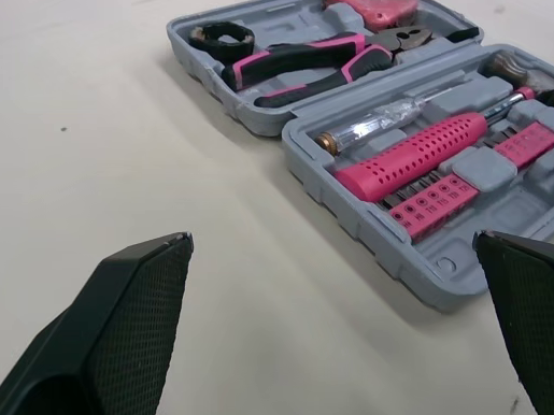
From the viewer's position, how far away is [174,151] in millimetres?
218

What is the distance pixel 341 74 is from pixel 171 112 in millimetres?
101

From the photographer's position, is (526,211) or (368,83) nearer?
(526,211)

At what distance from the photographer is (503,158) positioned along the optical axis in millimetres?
200

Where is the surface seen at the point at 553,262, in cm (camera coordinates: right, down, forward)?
(4.8, 1.0, 7.0)

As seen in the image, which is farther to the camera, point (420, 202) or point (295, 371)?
point (420, 202)

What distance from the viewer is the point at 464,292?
5.64 inches

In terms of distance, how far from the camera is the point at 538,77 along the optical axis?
0.256m

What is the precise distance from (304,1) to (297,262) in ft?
0.767

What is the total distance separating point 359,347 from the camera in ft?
0.487

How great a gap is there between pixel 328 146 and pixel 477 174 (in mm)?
72

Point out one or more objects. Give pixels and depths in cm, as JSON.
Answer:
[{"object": "tester screwdriver", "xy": [373, 125], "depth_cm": 22.1}]

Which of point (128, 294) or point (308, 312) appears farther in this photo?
point (308, 312)

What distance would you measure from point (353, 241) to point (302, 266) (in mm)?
26

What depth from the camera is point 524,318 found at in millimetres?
79

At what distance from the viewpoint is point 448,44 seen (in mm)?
280

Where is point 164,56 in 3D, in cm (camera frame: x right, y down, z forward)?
(-7.5, -10.0, 28.3)

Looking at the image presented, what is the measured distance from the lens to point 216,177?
0.205 meters
